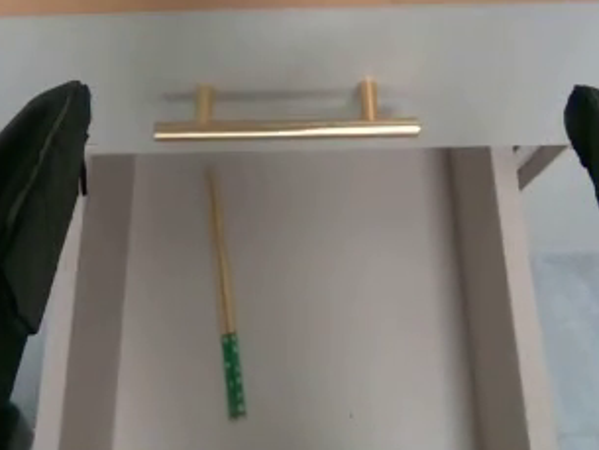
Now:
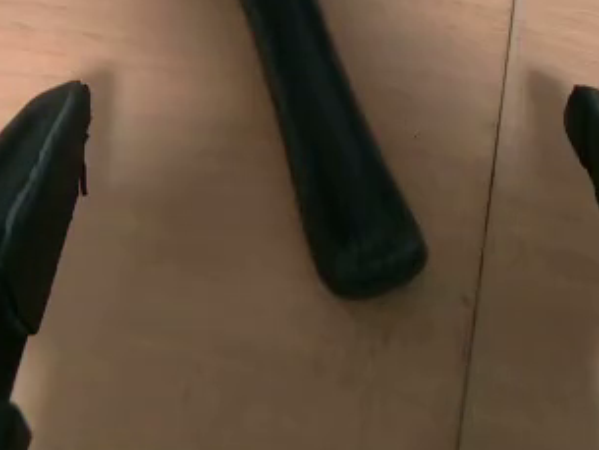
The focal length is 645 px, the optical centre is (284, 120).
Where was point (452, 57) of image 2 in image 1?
out of view
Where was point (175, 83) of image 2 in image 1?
out of view
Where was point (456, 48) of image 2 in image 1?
out of view
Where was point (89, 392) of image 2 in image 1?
out of view
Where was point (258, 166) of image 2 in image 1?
out of view
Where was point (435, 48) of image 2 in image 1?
out of view
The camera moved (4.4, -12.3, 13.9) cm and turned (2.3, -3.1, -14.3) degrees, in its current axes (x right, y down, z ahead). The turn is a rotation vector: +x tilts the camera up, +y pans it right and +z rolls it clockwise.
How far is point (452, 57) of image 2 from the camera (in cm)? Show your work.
In image 1: out of view, so can't triangulate
Depth by eye ≈ 15.9 cm
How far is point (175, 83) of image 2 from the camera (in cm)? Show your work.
In image 1: out of view, so can't triangulate
Depth by eye ≈ 16.0 cm
